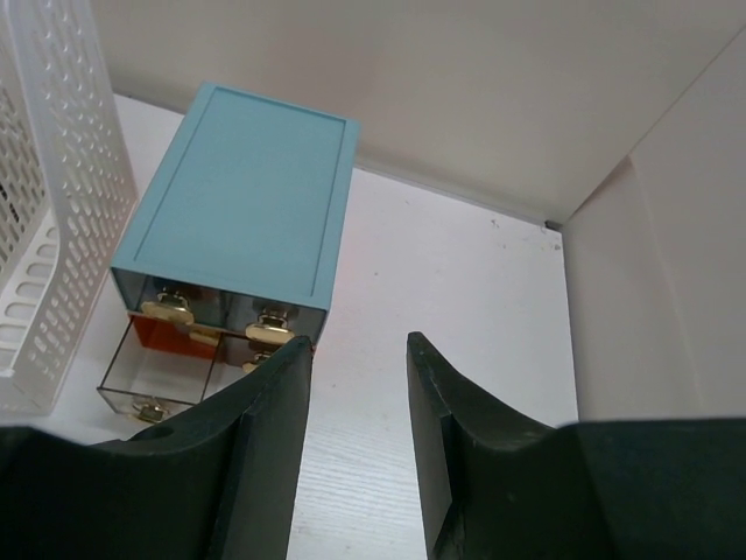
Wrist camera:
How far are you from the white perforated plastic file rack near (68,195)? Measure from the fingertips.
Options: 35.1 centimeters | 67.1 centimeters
35.1 centimeters

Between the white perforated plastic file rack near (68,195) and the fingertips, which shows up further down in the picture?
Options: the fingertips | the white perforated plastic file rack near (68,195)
the fingertips

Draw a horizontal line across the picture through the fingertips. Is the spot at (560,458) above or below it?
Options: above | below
below

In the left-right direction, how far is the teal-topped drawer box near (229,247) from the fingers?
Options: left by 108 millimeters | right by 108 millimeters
left by 108 millimeters

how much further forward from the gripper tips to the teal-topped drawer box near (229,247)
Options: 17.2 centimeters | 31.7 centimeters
17.2 centimeters

